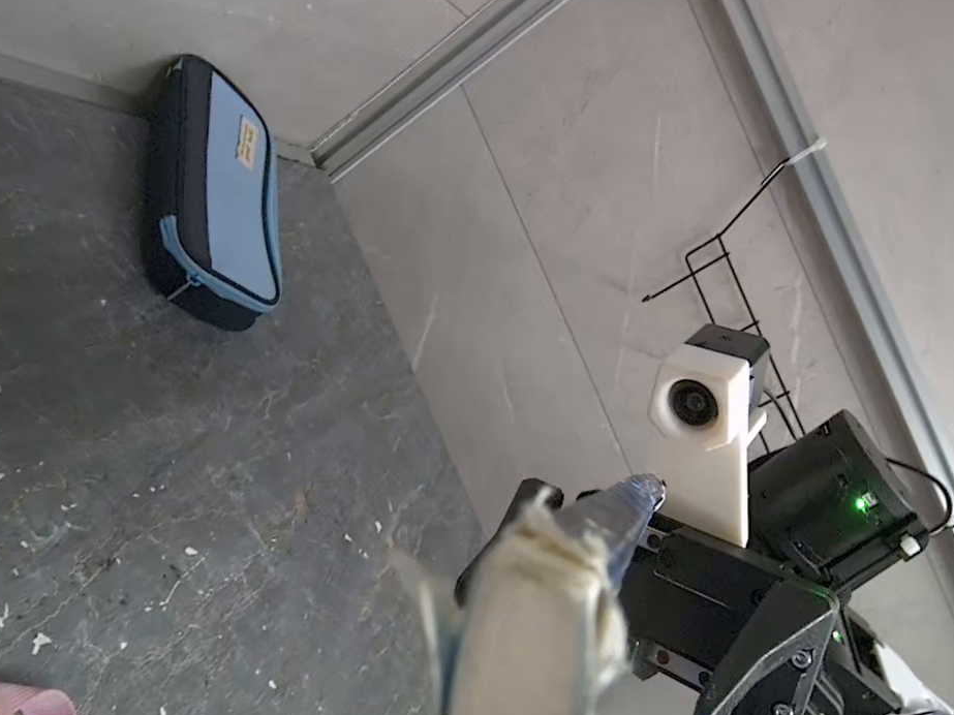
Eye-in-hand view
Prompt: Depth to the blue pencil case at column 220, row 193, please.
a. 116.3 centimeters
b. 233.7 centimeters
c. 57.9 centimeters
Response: c

